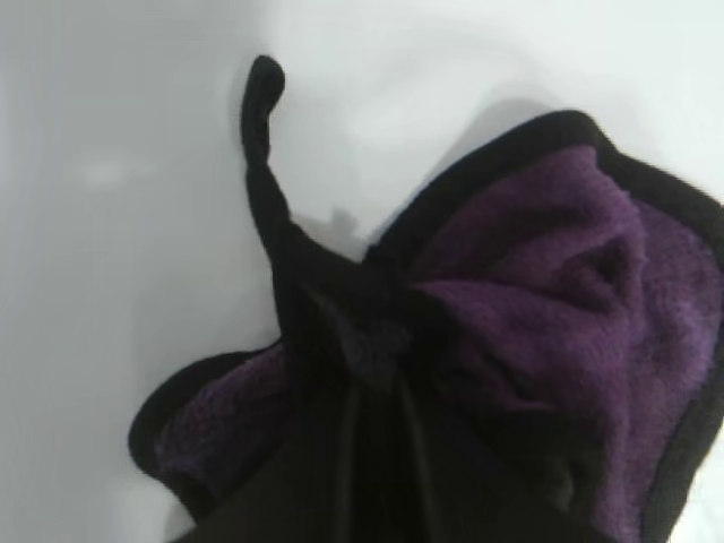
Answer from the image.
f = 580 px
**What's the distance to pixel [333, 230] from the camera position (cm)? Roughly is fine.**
13 cm.

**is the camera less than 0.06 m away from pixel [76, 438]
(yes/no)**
No.

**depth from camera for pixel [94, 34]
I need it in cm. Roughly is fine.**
13 cm.

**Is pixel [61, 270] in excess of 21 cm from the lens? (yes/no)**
No.

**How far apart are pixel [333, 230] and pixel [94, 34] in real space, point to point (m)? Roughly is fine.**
0.07 m.

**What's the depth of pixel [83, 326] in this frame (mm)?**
137 mm.

